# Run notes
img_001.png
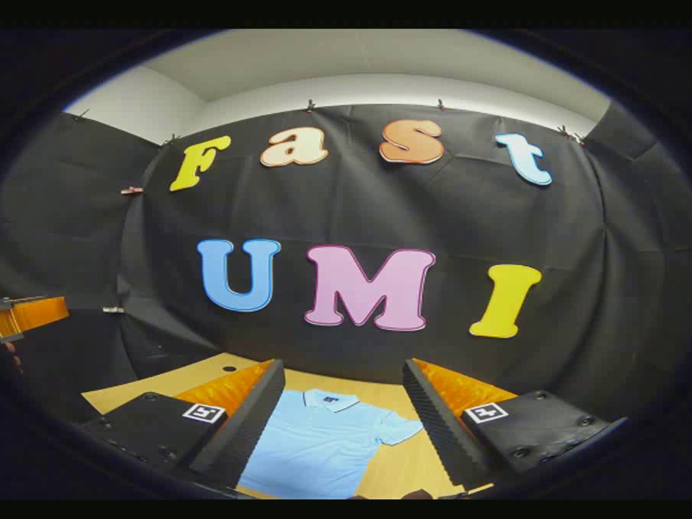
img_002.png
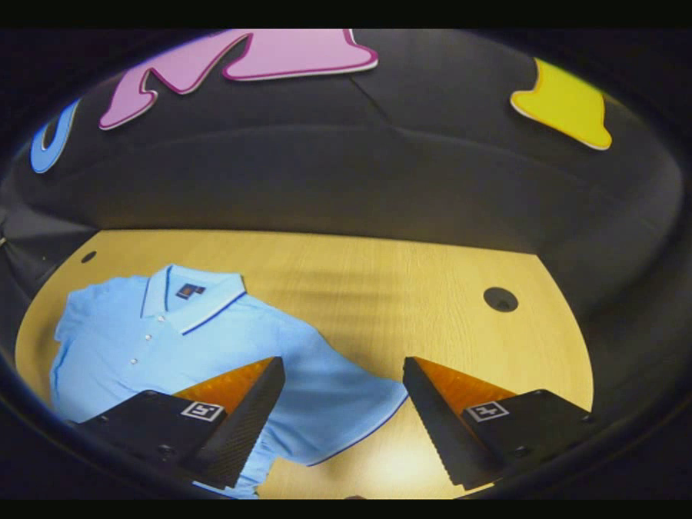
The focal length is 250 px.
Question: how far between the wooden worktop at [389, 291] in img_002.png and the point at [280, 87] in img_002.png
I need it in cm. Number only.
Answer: 32.7

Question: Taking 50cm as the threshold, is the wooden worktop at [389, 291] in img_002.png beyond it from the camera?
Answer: No

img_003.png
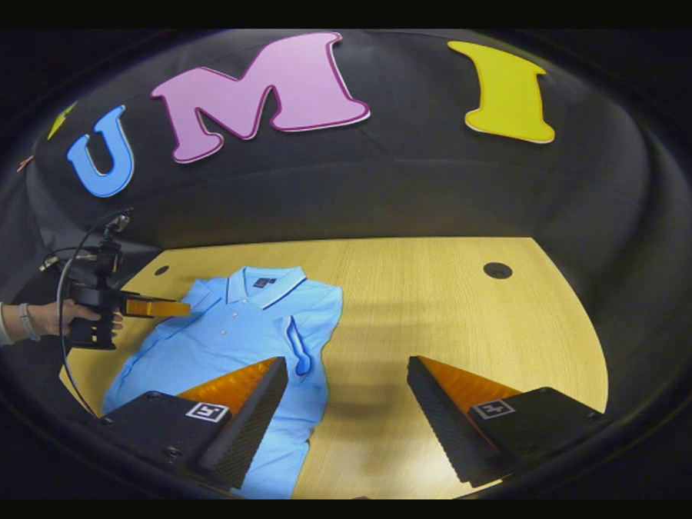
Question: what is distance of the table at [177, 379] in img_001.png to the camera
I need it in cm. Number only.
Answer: 66.9

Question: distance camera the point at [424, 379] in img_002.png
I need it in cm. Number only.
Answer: 11.0

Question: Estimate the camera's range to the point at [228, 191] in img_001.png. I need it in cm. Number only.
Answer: 78.1

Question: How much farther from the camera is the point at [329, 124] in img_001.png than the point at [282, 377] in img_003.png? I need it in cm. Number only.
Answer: 58.8

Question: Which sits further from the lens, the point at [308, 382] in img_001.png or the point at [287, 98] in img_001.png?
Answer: point at [287, 98] in img_001.png

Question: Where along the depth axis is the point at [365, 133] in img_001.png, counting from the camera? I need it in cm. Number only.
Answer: 68.7

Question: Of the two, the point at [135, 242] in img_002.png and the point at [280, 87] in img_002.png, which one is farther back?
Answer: point at [135, 242] in img_002.png

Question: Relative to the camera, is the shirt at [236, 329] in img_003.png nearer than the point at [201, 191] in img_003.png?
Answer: Yes

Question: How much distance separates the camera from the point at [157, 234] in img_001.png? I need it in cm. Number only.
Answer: 78.9

